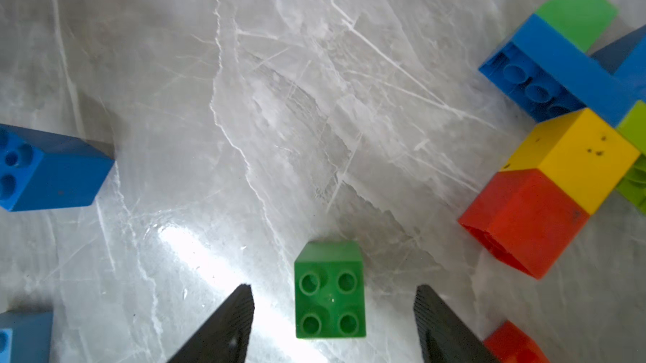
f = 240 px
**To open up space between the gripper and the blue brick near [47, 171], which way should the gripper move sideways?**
right

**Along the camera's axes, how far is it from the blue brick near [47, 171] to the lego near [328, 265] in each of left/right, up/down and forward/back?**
right: 14.8 centimetres, down: 3.8 centimetres, back: 2.0 centimetres

